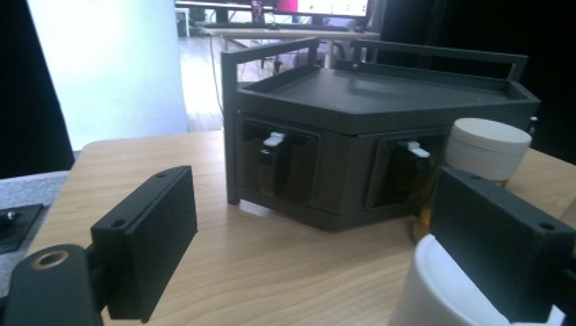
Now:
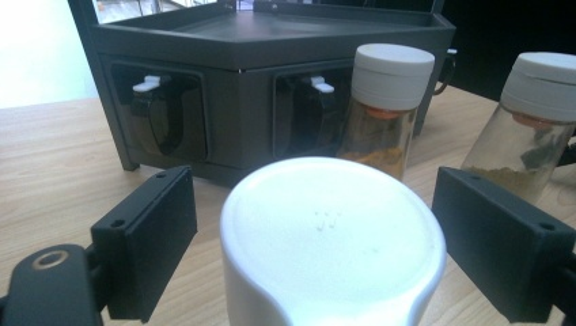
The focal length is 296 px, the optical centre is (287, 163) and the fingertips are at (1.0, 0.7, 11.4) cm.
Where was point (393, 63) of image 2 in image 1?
[492, 141]
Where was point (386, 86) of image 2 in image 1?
[483, 159]
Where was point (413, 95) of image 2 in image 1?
[507, 168]
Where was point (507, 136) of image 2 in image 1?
out of view
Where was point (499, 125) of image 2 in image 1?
out of view
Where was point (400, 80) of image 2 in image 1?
[496, 155]
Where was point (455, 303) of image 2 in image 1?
out of view
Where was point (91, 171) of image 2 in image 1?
[199, 202]
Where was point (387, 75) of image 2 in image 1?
[486, 150]
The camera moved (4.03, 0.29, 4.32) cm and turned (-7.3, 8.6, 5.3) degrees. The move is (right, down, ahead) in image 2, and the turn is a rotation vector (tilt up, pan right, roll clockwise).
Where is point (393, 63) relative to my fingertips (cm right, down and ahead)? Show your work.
Same point in image 1: (492, 141)
Lens distortion: small
Corrected for the turn = (492, 141) rotated by (7.3, -8.6, -5.3) degrees = (431, 90)
Disparity in x = 431 - 393 = 38 px
Pixels from centre = 431 - 287 = 144 px
Depth = (focal length * move right - pixels from centre * move ahead) / disparity = (296 * 4.03 - 144 * 4.32) / 38 = (1192.88 - 622.08) / 38 = 570.8 / 38 = 15.0 cm
Right of the camera = (x - centre x) * depth / focal length = (393 - 287) * 15.0 / 296 = 5.4 cm
Down from the camera = (y - centre y) * depth / focal length = (63 - 163) * 15.0 / 296 = -5.1 cm
Offset = (right, down, depth) - fingertips = (5.4, -5.1, 15.0) - (1.0, 0.7, 11.4) = (4.4, -5.8, 3.6) cm
Would closing now pinch that exact spot? no
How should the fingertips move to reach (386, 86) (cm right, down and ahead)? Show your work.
Same point in image 1: (483, 159)
Lens distortion: small
Corrected for the turn = (483, 159) rotated by (7.3, -8.6, -5.3) degrees = (424, 108)
Disparity in x = 424 - 386 = 38 px
Pixels from centre = 424 - 287 = 137 px
Depth = (focal length * move right - pixels from centre * move ahead) / disparity = (296 * 4.03 - 137 * 4.32) / 38 = (1192.88 - 591.84) / 38 = 601.04 / 38 = 15.8 cm
Right of the camera = (x - centre x) * depth / focal length = (386 - 287) * 15.8 / 296 = 5.3 cm
Down from the camera = (y - centre y) * depth / focal length = (86 - 163) * 15.8 / 296 = -4.1 cm
Offset = (right, down, depth) - fingertips = (5.3, -4.1, 15.8) - (1.0, 0.7, 11.4) = (4.3, -4.8, 4.4) cm
Would closing now pinch that exact spot? no
